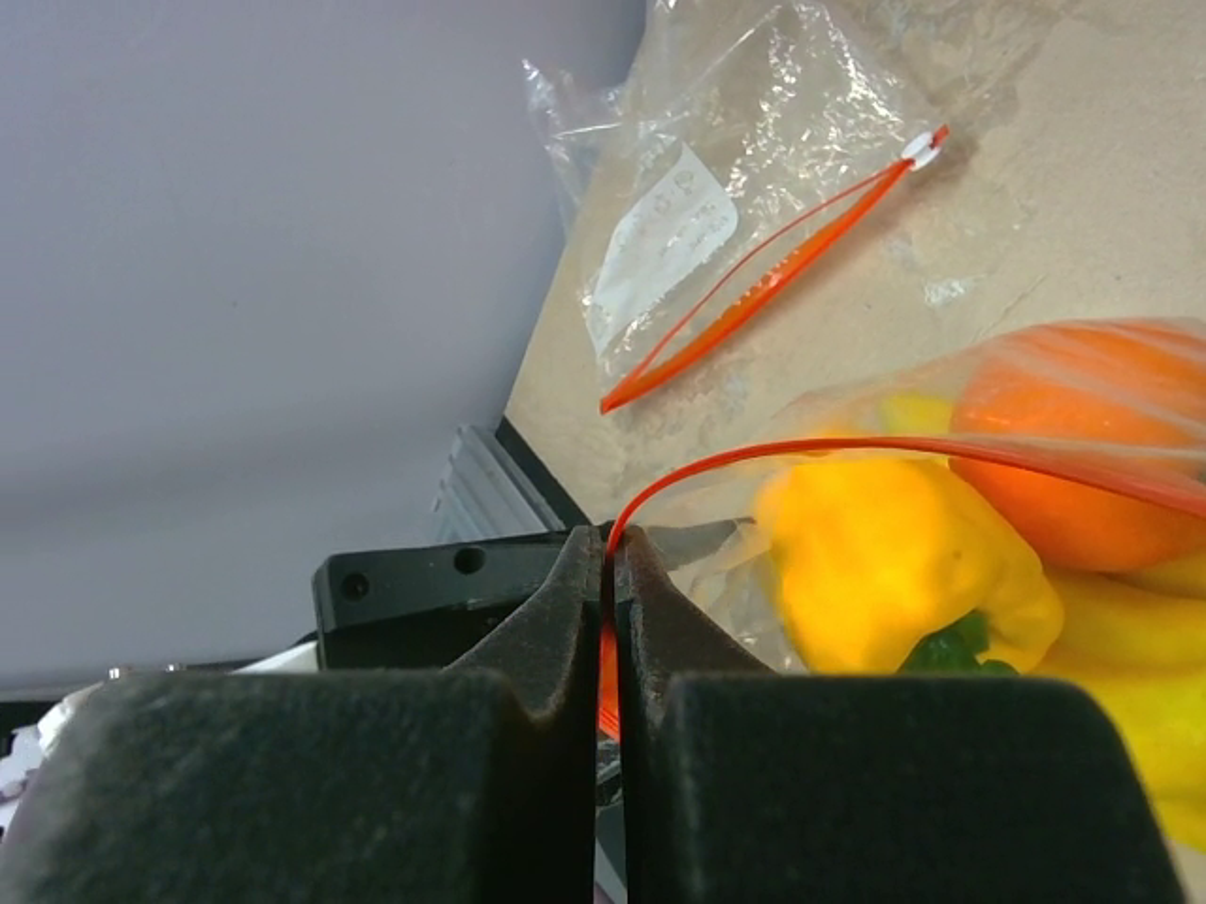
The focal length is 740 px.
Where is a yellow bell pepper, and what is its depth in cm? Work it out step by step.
Location: (890, 550)
Edges: (776, 567), (1039, 563)
Size in pixels = √((1039 - 776)² + (567 - 563)²) = 263 px
True size ≈ 6.6 cm
Distance from the camera = focal length × true size / size in pixels = 740 × 6.6 / 263 = 18.6 cm
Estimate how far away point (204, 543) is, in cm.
62.5
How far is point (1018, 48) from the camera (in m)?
0.326
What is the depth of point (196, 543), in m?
0.621
